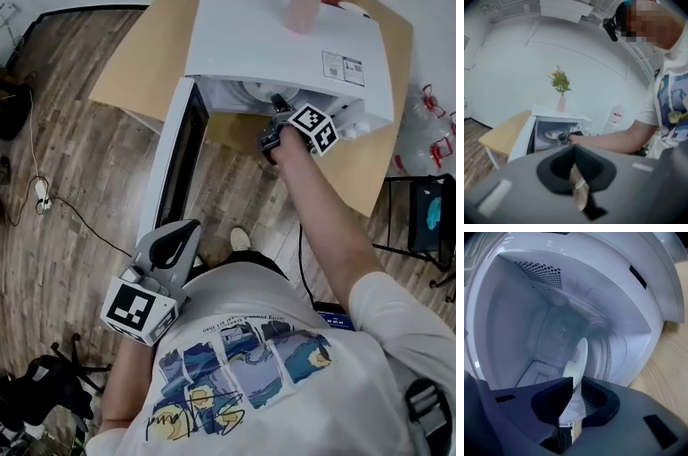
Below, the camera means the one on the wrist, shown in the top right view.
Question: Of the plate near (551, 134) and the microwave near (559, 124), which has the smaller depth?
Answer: the plate

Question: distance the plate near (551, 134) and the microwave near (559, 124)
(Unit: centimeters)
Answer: approximately 16.5 cm

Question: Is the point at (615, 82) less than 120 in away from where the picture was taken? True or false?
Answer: true

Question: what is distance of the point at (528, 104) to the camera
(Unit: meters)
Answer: approximately 1.022 m

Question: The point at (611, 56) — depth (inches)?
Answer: approximately 50.8 in

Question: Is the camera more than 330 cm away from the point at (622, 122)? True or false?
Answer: false

